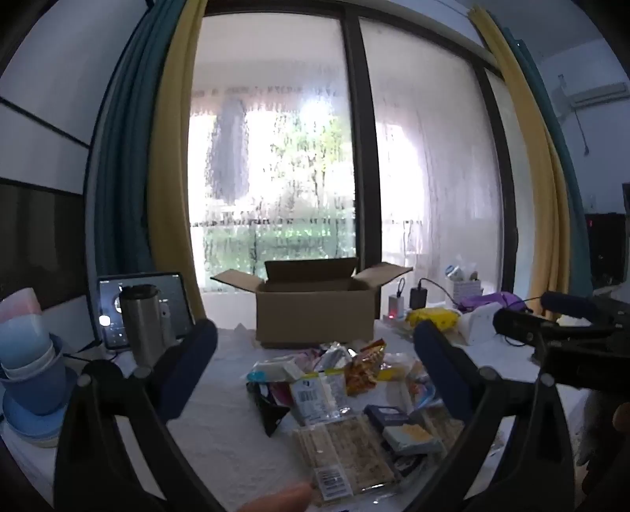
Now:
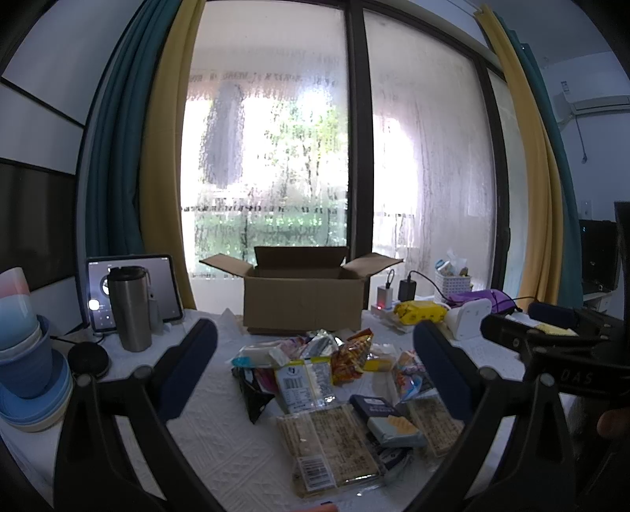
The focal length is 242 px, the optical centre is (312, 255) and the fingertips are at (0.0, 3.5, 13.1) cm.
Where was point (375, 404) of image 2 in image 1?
[389, 413]
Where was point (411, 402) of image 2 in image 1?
[425, 409]
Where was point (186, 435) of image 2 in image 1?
[201, 450]
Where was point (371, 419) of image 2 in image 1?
[386, 428]
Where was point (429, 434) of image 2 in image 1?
[444, 440]
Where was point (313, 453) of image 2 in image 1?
[329, 463]
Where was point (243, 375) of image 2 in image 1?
[258, 390]
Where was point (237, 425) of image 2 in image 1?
[253, 439]
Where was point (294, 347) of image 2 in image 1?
[308, 360]
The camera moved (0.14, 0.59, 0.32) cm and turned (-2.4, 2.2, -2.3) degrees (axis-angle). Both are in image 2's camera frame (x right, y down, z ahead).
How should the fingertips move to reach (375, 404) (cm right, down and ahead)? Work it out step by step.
Match in image 1: (389, 413)
Lens distortion: too large to triangulate
Estimated depth ≈ 26.4 cm
Right of the camera ≈ 8.1 cm
Down from the camera ≈ 19.4 cm
Offset = (right, down, depth) − fingertips = (8.1, 19.4, 26.4) − (0.0, 3.5, 13.1) = (8.1, 15.9, 13.3) cm
Would closing now pinch that exact spot? no
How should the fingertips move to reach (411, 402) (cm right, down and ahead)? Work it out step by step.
Match in image 1: (425, 409)
Lens distortion: too large to triangulate
Estimated depth ≈ 26.7 cm
Right of the camera ≈ 13.5 cm
Down from the camera ≈ 20.2 cm
Offset = (right, down, depth) − fingertips = (13.5, 20.2, 26.7) − (0.0, 3.5, 13.1) = (13.5, 16.7, 13.6) cm
Would closing now pinch that exact spot? no
